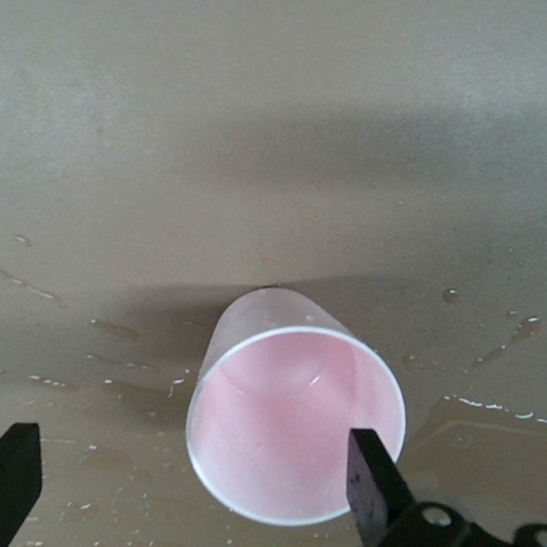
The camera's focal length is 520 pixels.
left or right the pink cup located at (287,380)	right
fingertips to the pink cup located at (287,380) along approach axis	10 cm
